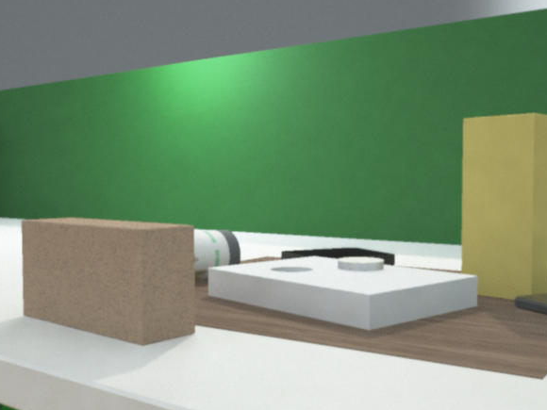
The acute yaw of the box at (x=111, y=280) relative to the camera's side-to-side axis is 40°.
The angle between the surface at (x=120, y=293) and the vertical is 0°.
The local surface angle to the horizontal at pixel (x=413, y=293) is 90°.
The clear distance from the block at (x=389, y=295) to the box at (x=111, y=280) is 94 mm.
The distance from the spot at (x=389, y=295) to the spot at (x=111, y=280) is 189 mm.
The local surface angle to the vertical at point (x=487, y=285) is 0°.
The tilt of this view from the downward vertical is 88°.
